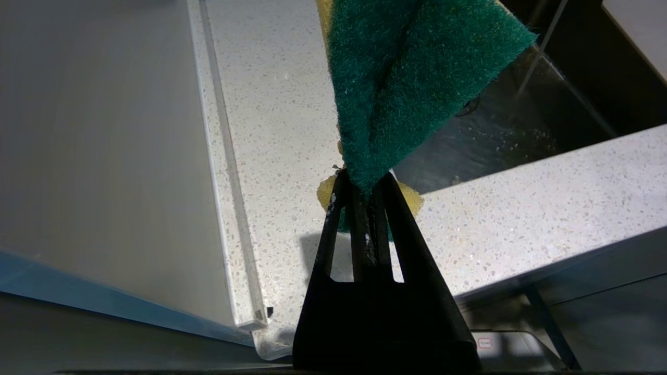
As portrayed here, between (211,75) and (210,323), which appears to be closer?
(210,323)

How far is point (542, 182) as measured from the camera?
33.4 centimetres

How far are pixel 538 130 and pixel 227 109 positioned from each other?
0.36 meters

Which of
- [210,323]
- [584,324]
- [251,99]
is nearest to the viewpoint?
[210,323]

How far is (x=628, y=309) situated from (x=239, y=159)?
2.811 ft

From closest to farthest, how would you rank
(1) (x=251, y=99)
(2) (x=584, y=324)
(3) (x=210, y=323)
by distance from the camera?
(3) (x=210, y=323) → (1) (x=251, y=99) → (2) (x=584, y=324)

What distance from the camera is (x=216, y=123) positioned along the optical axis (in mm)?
331

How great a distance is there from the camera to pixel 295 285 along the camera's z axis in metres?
0.30

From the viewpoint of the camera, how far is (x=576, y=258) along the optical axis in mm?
306

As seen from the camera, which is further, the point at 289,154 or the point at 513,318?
the point at 513,318

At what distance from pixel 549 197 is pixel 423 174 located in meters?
0.12

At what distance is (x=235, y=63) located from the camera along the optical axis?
1.441 ft

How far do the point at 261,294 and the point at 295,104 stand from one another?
22.2 cm

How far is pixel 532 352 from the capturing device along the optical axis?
2.926ft

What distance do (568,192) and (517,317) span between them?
81.4 centimetres

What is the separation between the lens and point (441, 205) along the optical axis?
0.33m

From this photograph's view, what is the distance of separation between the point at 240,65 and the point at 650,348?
0.94 meters

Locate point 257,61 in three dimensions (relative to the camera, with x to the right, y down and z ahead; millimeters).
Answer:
(-100, -170, 440)

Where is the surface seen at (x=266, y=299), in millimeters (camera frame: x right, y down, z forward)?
(-58, 91, 289)

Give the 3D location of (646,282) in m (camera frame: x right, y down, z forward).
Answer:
(0.615, 0.176, 0.665)

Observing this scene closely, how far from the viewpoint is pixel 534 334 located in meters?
0.96

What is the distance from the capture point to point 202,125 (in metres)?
0.32
